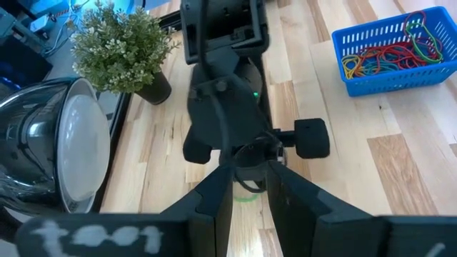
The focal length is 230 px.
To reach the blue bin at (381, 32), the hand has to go right.
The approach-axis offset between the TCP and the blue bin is 0.317 m.
